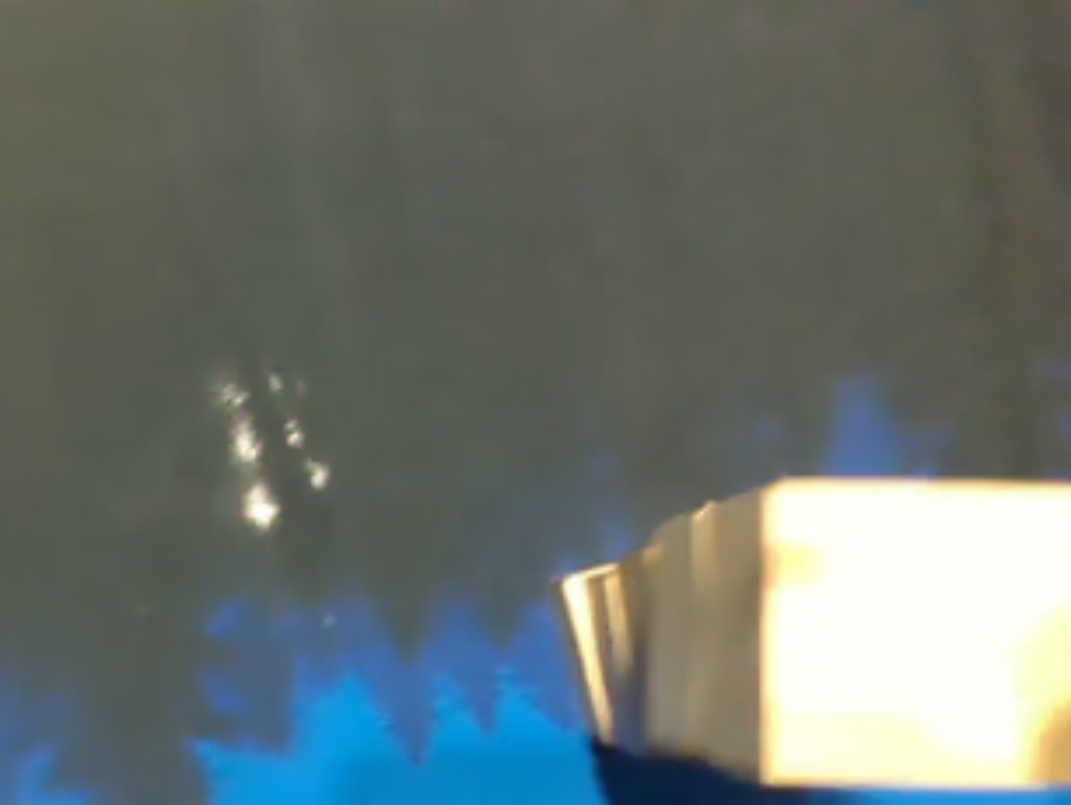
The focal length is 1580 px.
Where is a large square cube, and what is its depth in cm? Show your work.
Location: (869, 607)
Endpoints: (865, 787), (870, 482)
Size in the image = sqrt((870 - 865)^2 + (787 - 482)^2) = 305 px
Physical size: about 5.0 cm
Depth = focal length * physical size / size in the image = 1580 * 5.0 / 305 = 25.9 cm
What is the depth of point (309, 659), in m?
0.50
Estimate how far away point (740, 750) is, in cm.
27.9
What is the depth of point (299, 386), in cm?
49.7
